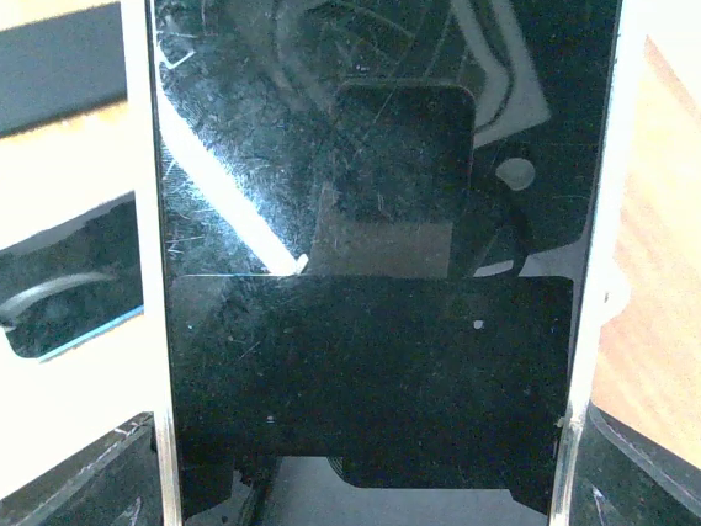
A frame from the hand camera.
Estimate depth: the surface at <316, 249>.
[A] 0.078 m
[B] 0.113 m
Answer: [A] 0.078 m
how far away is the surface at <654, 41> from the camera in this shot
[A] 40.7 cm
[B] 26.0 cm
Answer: [A] 40.7 cm
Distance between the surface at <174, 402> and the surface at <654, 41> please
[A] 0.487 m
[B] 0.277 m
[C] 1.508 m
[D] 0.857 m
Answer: [A] 0.487 m
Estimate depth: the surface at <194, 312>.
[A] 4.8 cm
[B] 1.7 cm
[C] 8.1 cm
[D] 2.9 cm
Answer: [C] 8.1 cm
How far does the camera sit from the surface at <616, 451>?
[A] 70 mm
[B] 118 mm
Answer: [A] 70 mm
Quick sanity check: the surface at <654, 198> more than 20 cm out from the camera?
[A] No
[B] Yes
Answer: [B] Yes
